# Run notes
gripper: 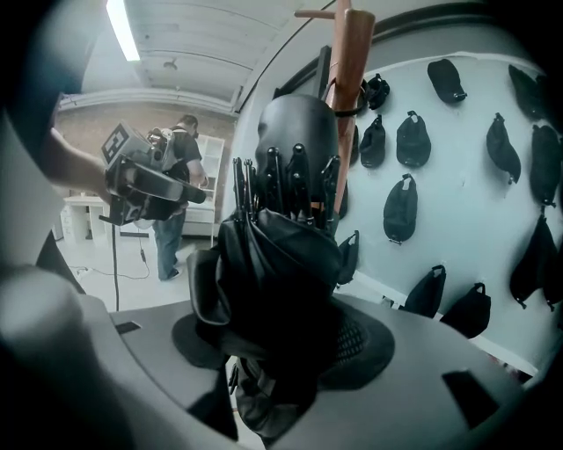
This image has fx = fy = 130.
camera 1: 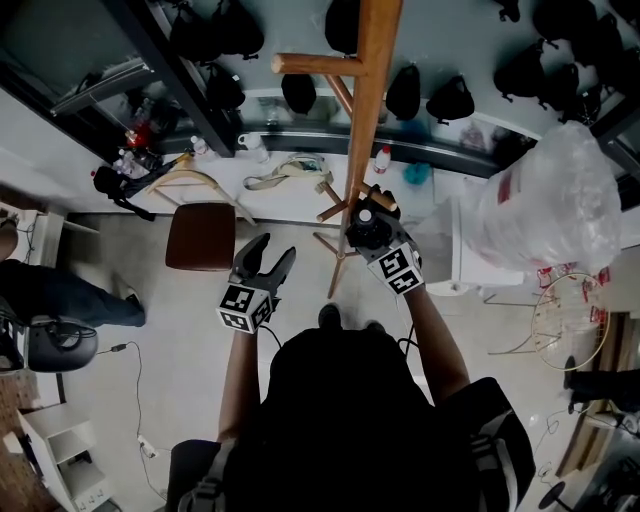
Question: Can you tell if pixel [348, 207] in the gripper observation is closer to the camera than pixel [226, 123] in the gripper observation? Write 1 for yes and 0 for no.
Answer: 1

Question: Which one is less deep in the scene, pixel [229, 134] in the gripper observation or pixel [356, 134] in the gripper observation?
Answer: Looks like pixel [356, 134] in the gripper observation.

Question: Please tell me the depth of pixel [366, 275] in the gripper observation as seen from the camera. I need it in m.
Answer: It's 0.56 m away.

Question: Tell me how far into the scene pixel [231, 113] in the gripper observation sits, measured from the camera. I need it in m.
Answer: Its depth is about 2.01 m.

